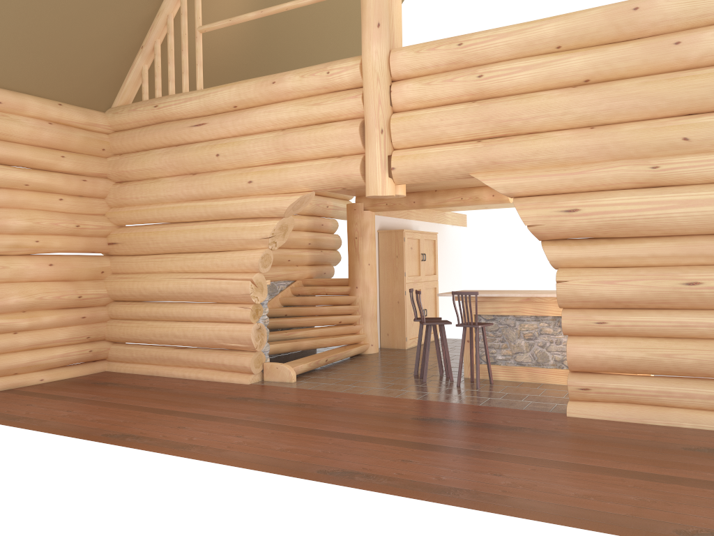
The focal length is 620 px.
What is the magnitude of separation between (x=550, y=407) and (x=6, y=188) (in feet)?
26.7

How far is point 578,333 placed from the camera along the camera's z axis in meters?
6.86

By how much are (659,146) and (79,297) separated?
8598mm

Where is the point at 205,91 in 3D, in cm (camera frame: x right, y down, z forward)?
(-233, -270, 949)

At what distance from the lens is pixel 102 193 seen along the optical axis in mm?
10381

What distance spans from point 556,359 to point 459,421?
2582mm

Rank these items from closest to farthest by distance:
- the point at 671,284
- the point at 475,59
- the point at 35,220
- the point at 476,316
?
the point at 671,284
the point at 475,59
the point at 476,316
the point at 35,220

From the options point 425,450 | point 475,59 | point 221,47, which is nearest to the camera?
point 425,450

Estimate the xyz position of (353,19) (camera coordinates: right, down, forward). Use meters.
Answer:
(-0.08, -5.47, 13.60)

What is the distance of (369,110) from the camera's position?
7.94 metres

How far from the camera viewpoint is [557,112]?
691 centimetres

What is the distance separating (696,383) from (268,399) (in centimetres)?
493

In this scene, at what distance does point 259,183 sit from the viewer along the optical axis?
8.94 m

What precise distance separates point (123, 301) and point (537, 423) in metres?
7.25

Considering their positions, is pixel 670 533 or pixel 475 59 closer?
pixel 670 533

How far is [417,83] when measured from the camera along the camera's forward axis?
7.78 m

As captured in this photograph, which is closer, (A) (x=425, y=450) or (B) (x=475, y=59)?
(A) (x=425, y=450)

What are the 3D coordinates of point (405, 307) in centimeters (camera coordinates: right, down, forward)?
(97, 79, 1241)

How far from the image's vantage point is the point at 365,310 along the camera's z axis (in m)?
11.9

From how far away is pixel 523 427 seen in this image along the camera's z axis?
6384mm

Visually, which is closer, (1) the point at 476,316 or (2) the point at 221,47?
(1) the point at 476,316

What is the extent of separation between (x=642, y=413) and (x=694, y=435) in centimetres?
59

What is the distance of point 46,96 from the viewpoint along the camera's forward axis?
9.60 m
